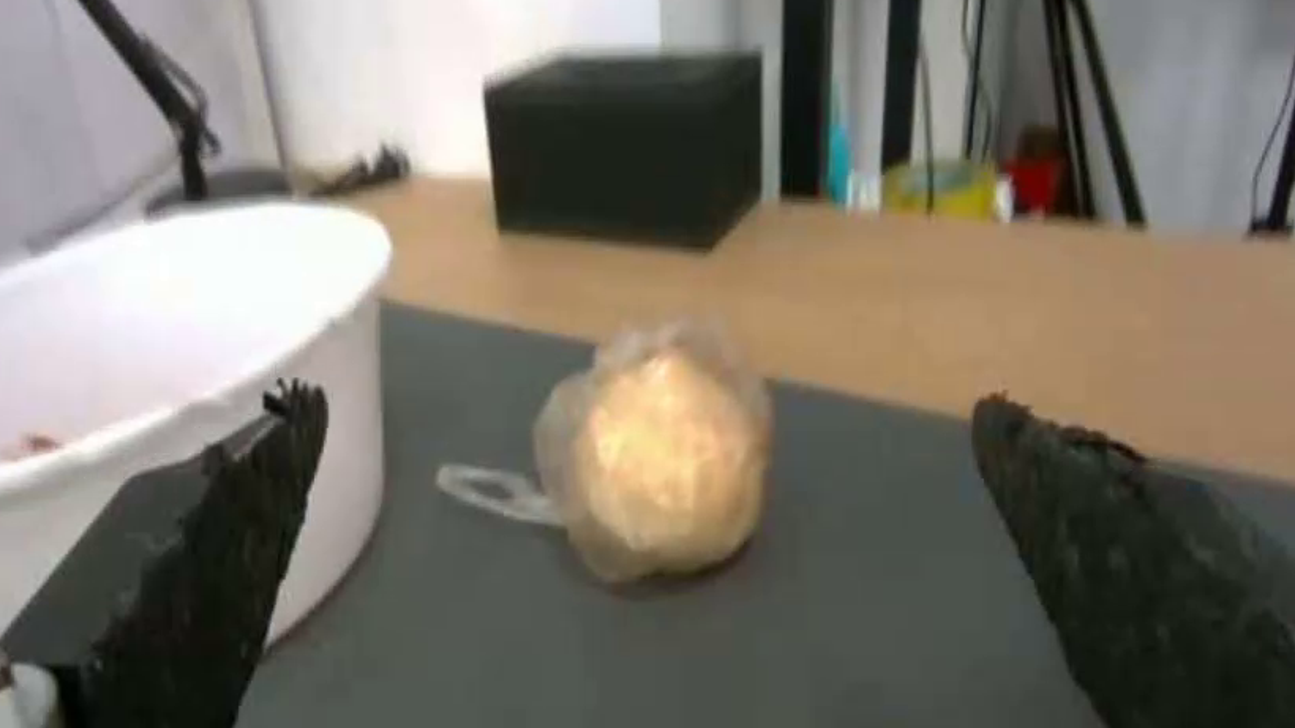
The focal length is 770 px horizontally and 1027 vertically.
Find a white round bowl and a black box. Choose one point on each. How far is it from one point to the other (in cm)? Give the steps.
White round bowl: pixel (130, 346), depth: about 41.2 cm
Black box: pixel (624, 149), depth: about 58.8 cm
Difference across the image: about 30.2 cm
Depth difference = 58.8 - 41.2 = 17.6 cm
Distance = sqrt(difference across the image^2 + depth difference^2) = sqrt(30.2^2 + 17.6^2) = 35.0 cm
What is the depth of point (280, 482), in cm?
11.0
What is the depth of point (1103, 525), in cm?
9.5
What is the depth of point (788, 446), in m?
0.37
